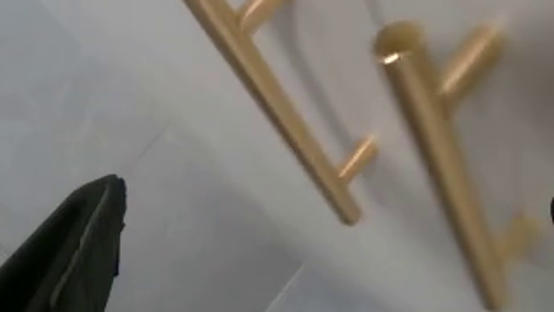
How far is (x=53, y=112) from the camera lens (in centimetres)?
52.3

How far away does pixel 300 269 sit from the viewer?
0.90 m

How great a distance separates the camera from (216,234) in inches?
30.16

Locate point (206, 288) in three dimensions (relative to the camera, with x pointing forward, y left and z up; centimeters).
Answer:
(80.0, 10.0, -18.9)

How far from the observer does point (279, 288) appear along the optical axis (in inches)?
35.10

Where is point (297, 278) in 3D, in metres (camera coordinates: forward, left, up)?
(0.909, -0.032, -0.198)

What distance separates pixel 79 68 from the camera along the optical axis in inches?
20.57

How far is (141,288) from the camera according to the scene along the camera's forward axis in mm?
748

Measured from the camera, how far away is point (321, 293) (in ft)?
2.87

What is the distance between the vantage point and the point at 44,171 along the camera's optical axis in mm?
540

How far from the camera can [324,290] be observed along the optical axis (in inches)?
34.40

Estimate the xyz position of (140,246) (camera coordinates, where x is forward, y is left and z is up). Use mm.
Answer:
(702, 168, -113)

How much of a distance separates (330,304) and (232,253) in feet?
0.59
